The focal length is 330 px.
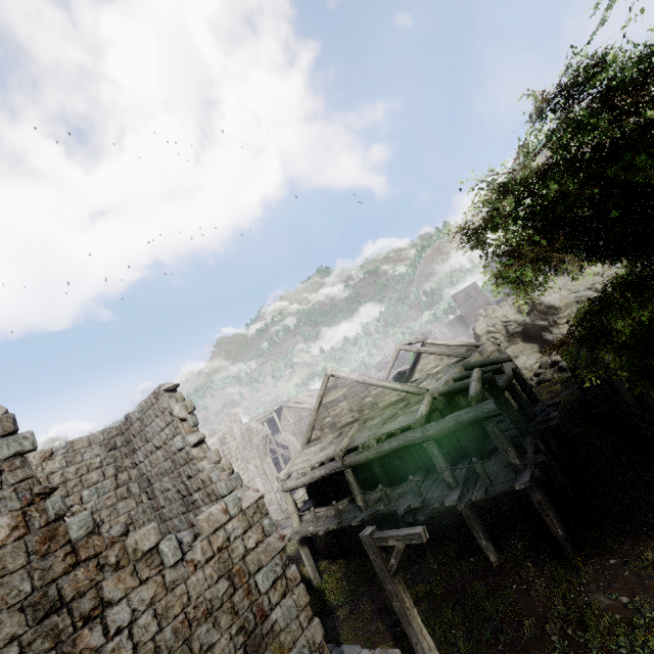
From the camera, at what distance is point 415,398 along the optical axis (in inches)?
587

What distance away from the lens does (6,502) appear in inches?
206

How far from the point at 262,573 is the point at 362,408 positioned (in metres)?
10.0

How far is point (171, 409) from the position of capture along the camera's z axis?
379 inches

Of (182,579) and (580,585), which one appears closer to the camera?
(182,579)

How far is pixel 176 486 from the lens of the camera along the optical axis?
9938 millimetres

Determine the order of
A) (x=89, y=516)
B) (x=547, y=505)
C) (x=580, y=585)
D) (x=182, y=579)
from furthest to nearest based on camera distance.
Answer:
(x=547, y=505) > (x=580, y=585) > (x=182, y=579) > (x=89, y=516)

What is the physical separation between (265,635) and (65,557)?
4.22 meters

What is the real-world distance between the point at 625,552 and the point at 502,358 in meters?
9.15

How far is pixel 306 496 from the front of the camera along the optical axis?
25.8 metres

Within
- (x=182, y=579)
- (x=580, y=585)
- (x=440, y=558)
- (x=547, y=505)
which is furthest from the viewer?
(x=440, y=558)

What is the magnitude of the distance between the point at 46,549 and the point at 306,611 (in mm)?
5547

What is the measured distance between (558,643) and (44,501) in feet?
37.1

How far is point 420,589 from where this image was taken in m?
11.8

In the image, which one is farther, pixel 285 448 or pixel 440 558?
pixel 285 448

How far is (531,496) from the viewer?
33.9ft

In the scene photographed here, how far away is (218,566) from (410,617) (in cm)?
398

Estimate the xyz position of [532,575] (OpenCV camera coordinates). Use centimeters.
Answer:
(622, 751, 988)

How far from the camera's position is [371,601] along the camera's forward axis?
42.7 feet

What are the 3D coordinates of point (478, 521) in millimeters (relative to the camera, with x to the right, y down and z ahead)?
(5308, 6809, 11438)

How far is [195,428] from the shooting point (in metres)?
9.61

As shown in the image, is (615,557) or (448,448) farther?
(448,448)

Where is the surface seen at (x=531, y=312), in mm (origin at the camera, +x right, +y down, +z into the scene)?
(19629, -1420, 31328)
